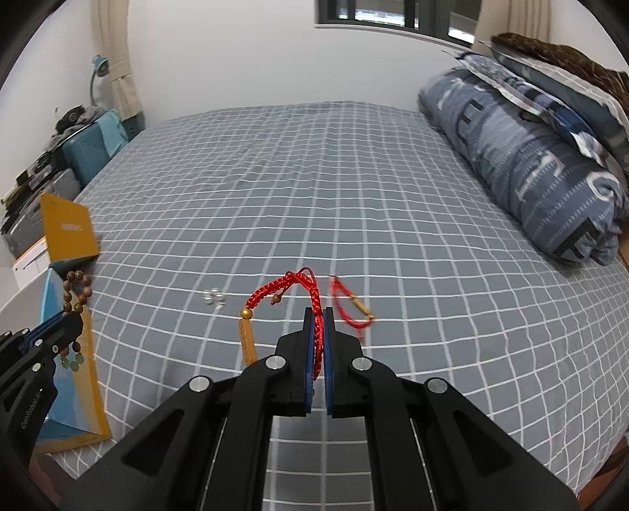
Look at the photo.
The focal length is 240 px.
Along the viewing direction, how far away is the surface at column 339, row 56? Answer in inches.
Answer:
29.5 inches.
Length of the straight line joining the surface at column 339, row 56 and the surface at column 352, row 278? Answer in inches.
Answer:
37.5 inches.
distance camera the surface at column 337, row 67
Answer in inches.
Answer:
31.0 inches.
